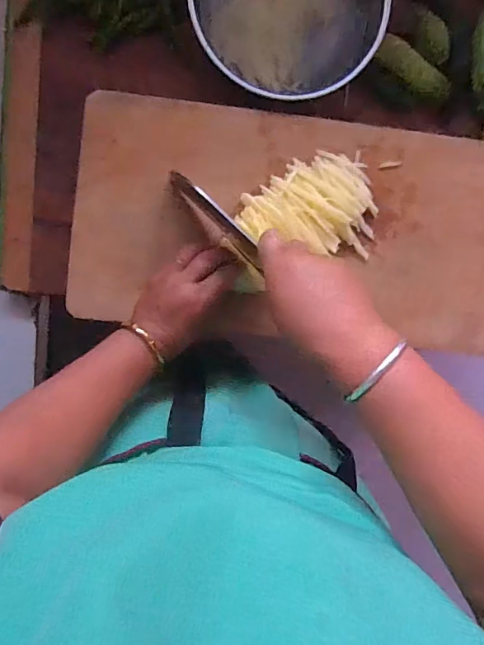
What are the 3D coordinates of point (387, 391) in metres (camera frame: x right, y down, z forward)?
(0.095, 0.046, 0.312)

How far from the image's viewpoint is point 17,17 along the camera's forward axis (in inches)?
19.84

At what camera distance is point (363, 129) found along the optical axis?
20.52 inches

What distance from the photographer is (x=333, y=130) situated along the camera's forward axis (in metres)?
0.51

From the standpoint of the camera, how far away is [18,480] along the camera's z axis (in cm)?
30.3

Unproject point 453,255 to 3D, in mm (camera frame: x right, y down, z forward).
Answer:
(227, -72, 523)

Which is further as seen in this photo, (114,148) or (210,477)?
(114,148)

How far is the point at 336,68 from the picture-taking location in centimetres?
53.4

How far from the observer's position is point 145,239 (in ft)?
1.60

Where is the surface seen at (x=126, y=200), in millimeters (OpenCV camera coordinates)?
(-122, -127, 479)

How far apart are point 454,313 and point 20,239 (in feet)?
1.64

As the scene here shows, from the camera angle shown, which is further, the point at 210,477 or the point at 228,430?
the point at 228,430

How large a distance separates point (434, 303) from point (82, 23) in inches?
19.66

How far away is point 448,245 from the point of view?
0.52m

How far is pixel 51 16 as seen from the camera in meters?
0.50

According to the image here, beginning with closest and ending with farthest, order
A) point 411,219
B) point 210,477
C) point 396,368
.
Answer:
point 210,477 < point 396,368 < point 411,219

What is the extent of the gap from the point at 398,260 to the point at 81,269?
0.34 m

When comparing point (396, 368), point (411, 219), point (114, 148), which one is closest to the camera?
point (396, 368)

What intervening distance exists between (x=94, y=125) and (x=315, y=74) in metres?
0.26

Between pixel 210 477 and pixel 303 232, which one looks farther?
pixel 303 232

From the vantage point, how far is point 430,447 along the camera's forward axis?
0.980 feet

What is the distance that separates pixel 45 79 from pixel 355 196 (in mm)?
367

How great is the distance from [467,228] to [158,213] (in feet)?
1.11
